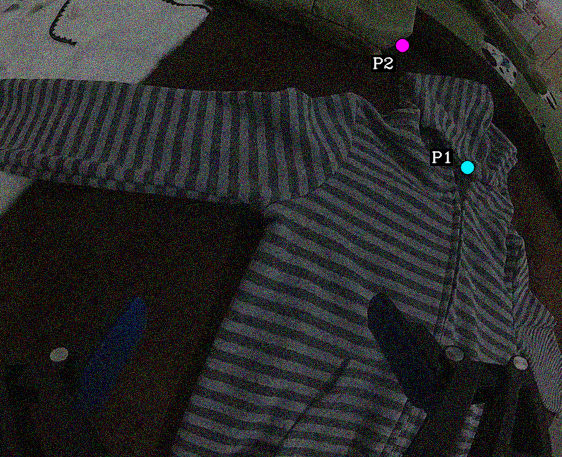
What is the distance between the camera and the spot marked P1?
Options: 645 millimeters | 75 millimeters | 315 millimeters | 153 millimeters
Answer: 315 millimeters
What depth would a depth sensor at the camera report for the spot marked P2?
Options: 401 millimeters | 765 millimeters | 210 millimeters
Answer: 401 millimeters
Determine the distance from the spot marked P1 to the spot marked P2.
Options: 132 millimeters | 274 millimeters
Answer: 274 millimeters
